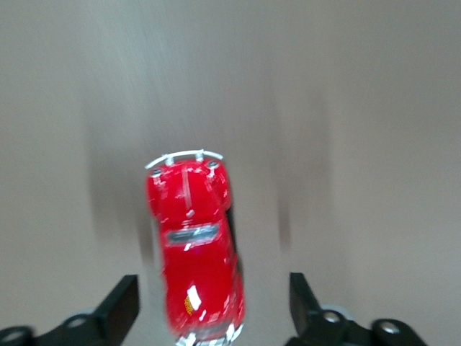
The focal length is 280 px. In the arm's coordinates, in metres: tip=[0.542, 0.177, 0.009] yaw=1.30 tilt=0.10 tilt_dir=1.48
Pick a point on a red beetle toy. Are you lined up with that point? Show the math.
Red beetle toy: at (195, 245)
Spot straight below the gripper: (215, 281)
Gap right in the picture ≈ -0.010 m
Gap up in the picture ≈ 0.026 m
Picture right, in the arm's axes = (cos(yaw), sin(yaw)) = (cos(1.30), sin(1.30)) = (0.267, 0.964)
Picture up, in the arm's axes = (-sin(yaw), cos(yaw)) = (-0.964, 0.267)
Move = gap right × picture right + gap up × picture up = -0.010 × (0.267, 0.964) + 0.026 × (-0.964, 0.267) = (-0.028, -0.003) m
Goal = tip + move = (0.542, 0.177) + (-0.028, -0.003) = (0.514, 0.174) m
Length of the move = √((-0.028)² + (-0.003)²) = 0.028 m
Lined up (within 0.02 m)? 0.028 ≥ 0.02, so no
